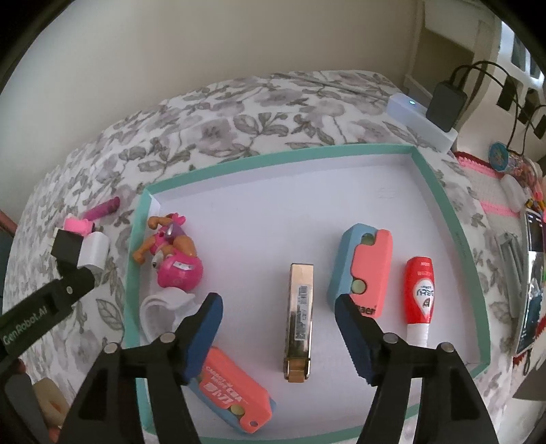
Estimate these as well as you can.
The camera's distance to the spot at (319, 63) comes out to 33.8 centimeters.
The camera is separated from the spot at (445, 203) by 15.1 centimeters.
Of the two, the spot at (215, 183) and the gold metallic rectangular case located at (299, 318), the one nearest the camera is the gold metallic rectangular case located at (299, 318).
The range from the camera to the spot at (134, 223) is 16.7 centimeters.
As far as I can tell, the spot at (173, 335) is 7.3 centimeters from the camera.
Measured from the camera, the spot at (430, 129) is 20.7 centimeters away.
